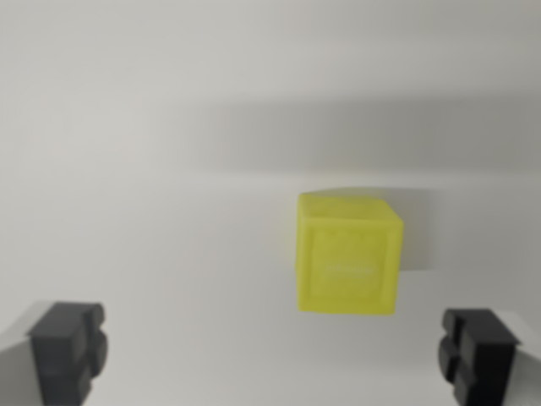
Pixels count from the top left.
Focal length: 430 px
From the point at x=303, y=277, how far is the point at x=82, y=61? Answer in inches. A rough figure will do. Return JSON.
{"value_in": 7}
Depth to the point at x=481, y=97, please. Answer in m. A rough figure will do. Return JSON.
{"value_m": 0.25}
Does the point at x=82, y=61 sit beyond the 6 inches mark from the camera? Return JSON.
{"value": true}
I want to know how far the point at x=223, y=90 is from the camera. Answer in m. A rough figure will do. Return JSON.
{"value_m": 0.26}
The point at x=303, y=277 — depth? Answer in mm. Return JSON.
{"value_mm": 232}
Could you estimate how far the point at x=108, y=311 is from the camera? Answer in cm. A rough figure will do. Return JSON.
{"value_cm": 30}
